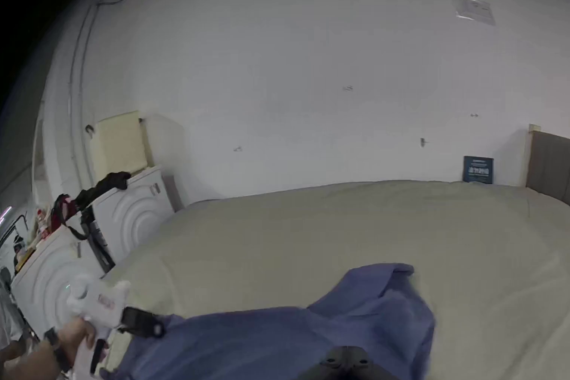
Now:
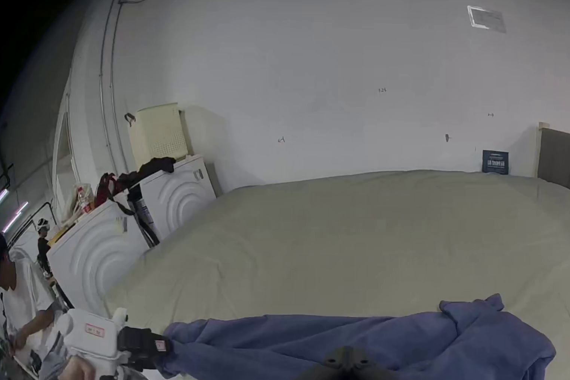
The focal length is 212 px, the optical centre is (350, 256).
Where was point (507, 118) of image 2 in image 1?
[493, 120]
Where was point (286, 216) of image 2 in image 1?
[222, 247]
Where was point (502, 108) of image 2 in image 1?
[488, 109]
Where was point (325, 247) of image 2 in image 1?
[244, 303]
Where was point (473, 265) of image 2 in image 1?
[435, 343]
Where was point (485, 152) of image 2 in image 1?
[466, 158]
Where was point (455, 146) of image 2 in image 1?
[433, 153]
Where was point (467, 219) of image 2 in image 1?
[438, 256]
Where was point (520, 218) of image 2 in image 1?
[510, 250]
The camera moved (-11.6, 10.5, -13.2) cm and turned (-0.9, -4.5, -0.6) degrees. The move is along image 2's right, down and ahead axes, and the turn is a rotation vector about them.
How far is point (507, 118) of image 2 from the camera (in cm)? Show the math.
In image 1: (493, 120)
Lens distortion: too large to triangulate
Estimated depth ≈ 83.4 cm
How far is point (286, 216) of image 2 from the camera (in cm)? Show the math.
In image 1: (222, 247)
Lens distortion: too large to triangulate
Estimated depth ≈ 73.6 cm
